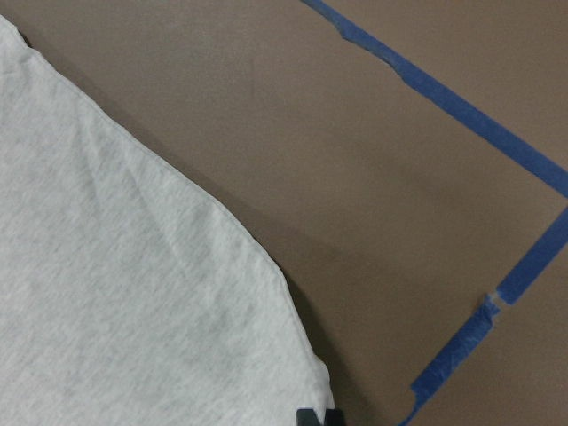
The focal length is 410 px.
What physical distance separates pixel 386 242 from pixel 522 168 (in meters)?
0.072

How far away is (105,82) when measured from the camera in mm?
248

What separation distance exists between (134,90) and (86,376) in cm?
16.6

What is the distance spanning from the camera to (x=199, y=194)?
0.222 metres

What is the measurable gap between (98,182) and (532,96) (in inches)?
9.23

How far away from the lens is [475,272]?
0.633 feet

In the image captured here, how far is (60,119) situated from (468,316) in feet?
0.828

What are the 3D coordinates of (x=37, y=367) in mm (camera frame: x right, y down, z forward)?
(-141, 89, 234)

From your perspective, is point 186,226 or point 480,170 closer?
point 480,170

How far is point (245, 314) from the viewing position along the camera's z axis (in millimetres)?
212

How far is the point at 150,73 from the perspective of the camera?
0.242 meters

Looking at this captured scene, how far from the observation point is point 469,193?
19.7 cm

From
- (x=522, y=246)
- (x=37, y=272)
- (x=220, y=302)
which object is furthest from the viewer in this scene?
(x=37, y=272)

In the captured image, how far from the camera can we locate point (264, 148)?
8.73 inches

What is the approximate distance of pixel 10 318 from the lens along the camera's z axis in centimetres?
24.1

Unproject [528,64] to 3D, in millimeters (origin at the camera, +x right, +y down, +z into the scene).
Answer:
(118, -71, 198)

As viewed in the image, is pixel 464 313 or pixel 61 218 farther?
pixel 61 218

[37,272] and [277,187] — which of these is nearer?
[277,187]

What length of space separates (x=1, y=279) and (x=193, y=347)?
129 mm

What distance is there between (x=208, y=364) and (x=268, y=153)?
0.116 metres

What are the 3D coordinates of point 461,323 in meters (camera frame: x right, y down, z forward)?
(0.082, 0.052, 0.192)

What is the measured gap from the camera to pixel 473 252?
19.4cm

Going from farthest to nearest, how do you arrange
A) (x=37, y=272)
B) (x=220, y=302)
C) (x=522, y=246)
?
(x=37, y=272)
(x=220, y=302)
(x=522, y=246)
